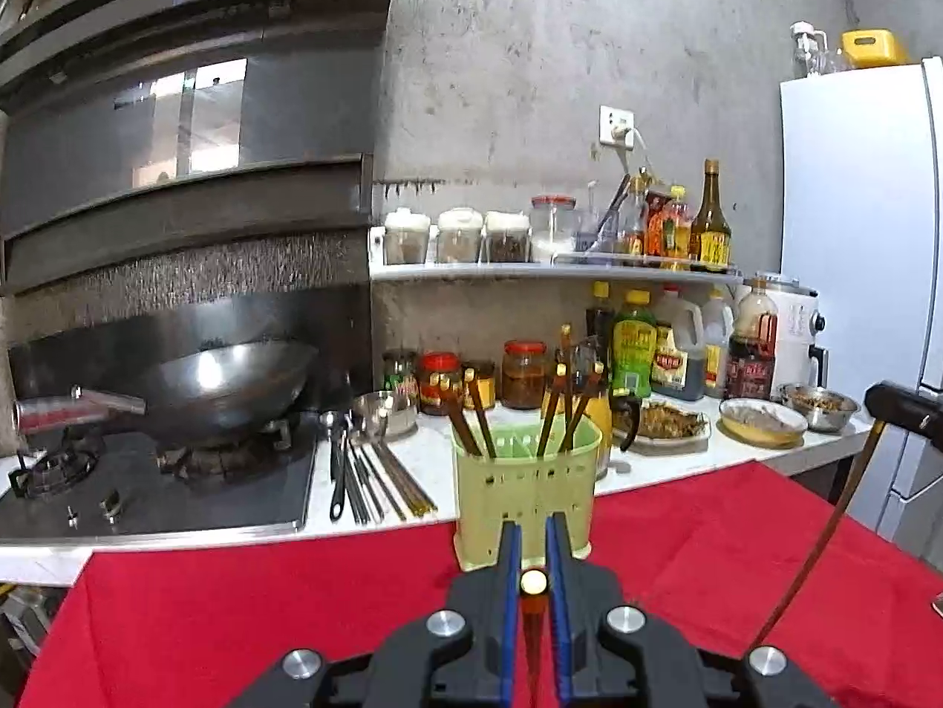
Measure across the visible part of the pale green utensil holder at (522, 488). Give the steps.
Actual span: about 13.2 cm
Edges: (456, 493), (593, 491)
Span in the image = sqrt((593 - 456)^2 + (493 - 491)^2) = 137 px
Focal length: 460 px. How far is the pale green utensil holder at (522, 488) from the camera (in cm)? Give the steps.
Distance from the camera = focal length * actual span / span in the image = 460 * 13.2 / 137 = 44.3 cm
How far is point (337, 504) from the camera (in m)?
0.551
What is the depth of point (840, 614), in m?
0.354
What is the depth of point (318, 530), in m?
0.493
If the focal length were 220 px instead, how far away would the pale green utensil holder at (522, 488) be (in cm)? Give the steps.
Distance from the camera = focal length * actual span / span in the image = 220 * 13.2 / 137 = 21.2 cm
